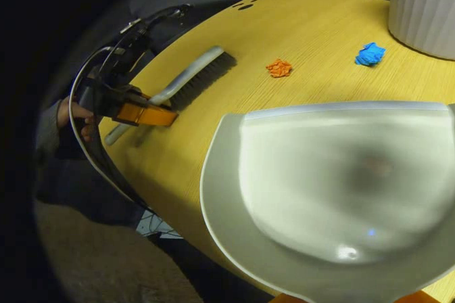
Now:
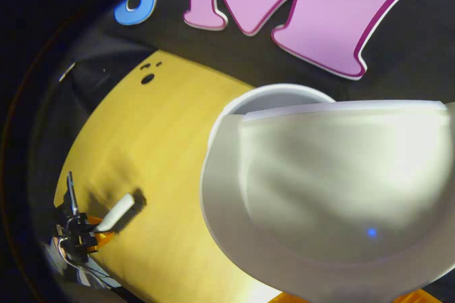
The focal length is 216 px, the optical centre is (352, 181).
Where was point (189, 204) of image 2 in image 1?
hidden
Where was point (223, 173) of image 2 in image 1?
moved
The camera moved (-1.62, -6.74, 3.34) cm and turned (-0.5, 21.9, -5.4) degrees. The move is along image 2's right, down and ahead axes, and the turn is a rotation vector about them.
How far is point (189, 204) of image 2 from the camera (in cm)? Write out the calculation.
Match in image 1: hidden, so can't triangulate
Depth ≈ 41.5 cm
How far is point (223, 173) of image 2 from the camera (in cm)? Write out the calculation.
Match in image 1: it moved, so can't triangulate
Depth ≈ 14.2 cm
